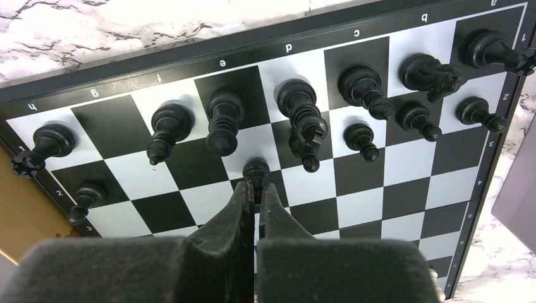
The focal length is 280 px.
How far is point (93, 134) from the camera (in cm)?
14.2
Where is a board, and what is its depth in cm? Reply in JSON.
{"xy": [407, 165], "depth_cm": 17.2}
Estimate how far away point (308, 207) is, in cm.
18.4
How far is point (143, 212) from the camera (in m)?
0.174
